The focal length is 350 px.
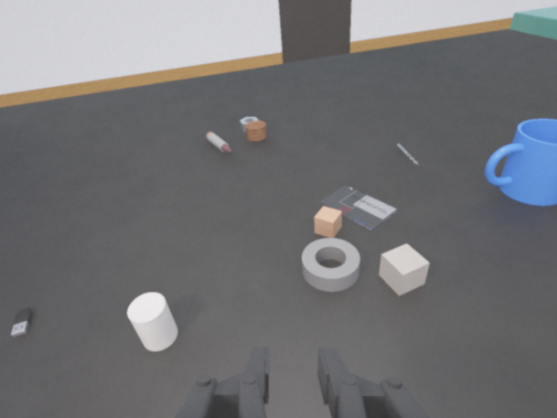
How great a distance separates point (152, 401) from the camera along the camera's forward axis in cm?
28.0

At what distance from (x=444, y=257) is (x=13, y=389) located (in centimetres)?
42.4

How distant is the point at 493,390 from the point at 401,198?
0.824 ft

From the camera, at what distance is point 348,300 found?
0.344 m

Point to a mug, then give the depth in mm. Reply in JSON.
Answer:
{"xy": [534, 163], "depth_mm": 412}

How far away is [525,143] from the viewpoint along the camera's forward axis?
16.26 inches

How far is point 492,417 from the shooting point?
25.2 centimetres

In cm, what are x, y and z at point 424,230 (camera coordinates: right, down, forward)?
(17.2, 2.5, 41.6)

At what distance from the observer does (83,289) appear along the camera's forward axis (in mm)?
385

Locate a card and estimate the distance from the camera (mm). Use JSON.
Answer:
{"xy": [358, 207], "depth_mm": 460}

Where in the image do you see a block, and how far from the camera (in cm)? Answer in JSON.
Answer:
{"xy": [403, 269], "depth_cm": 32.9}

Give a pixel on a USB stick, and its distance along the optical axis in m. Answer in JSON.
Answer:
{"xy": [21, 321], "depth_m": 0.347}

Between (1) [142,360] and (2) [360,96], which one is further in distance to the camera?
(2) [360,96]

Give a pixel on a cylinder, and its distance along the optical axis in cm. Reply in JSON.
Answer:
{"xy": [153, 321], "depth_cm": 29.3}

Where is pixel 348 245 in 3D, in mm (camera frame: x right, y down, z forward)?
(75, 39, 378)

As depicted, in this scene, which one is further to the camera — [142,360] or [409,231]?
[409,231]

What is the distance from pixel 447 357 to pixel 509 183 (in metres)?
0.264

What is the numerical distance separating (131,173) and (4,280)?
241 mm

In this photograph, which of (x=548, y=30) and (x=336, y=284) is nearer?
(x=336, y=284)

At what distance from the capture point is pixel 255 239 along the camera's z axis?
1.404ft

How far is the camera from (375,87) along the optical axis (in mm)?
818

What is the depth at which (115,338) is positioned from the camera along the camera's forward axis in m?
0.330
